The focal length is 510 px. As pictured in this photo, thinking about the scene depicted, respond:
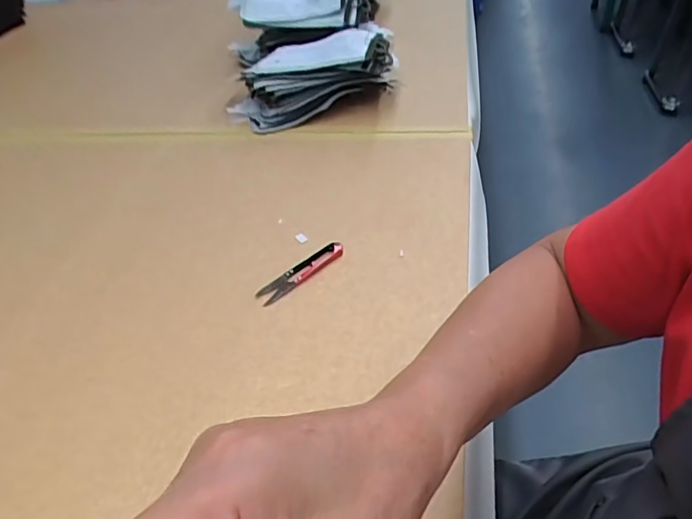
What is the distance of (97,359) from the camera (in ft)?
1.648

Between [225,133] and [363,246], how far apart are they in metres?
0.333

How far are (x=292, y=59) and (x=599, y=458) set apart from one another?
0.662 m

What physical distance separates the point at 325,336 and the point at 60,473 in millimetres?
238

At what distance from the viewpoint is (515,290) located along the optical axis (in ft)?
1.044

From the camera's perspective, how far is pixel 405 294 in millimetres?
512

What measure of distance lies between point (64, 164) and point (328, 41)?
0.430 meters

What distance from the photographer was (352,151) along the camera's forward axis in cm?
71.4

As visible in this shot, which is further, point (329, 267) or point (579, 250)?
point (329, 267)

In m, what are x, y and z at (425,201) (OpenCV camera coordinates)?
(0.095, -0.068, 0.604)

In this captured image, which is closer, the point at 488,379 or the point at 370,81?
the point at 488,379

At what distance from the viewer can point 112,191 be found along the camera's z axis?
68.8 cm

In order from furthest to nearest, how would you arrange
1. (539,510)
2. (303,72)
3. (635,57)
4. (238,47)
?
(635,57) → (238,47) → (303,72) → (539,510)

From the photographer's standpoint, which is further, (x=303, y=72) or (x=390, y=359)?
(x=303, y=72)

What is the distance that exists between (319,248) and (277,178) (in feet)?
0.555

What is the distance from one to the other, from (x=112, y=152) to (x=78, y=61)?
0.388 metres

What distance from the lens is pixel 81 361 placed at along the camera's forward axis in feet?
1.648

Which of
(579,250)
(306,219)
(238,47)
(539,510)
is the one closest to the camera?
(579,250)

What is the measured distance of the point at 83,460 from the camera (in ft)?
1.423

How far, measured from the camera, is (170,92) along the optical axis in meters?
0.959

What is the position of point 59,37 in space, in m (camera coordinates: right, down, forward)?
(-0.553, -0.431, 1.042)

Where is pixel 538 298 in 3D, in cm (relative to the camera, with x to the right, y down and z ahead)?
(11.9, 2.4, 30.9)

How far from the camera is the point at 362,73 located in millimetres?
747
